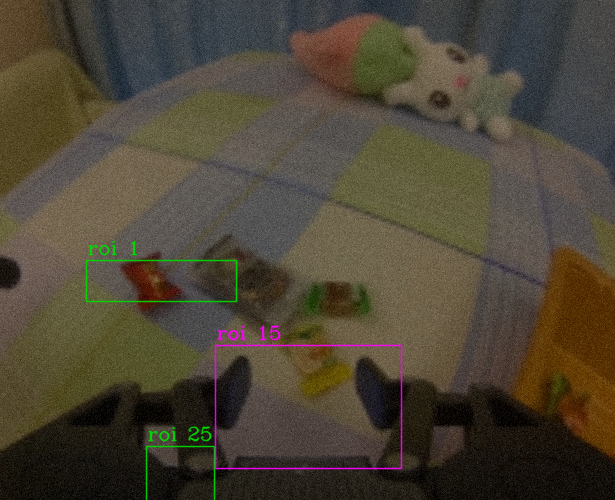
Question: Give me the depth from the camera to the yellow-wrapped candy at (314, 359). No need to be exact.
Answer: Approximately 8 inches.

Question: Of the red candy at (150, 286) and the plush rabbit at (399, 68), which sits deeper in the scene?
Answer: The plush rabbit.

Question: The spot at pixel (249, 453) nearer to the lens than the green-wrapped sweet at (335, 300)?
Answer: Yes.

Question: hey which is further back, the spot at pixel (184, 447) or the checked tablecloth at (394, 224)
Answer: The checked tablecloth at (394, 224).

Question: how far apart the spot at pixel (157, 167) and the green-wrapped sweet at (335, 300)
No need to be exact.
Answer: Approximately 10 inches.

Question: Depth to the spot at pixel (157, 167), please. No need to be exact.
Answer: Approximately 14 inches.

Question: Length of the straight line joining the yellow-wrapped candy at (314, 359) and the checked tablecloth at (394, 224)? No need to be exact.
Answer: Approximately 6 inches.

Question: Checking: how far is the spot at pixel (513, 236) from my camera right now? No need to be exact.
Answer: Approximately 11 inches.

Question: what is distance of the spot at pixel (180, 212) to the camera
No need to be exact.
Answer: Approximately 12 inches.

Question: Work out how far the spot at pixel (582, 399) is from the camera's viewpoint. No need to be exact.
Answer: Approximately 6 inches.

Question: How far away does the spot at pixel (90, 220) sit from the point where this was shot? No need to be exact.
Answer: Approximately 12 inches.

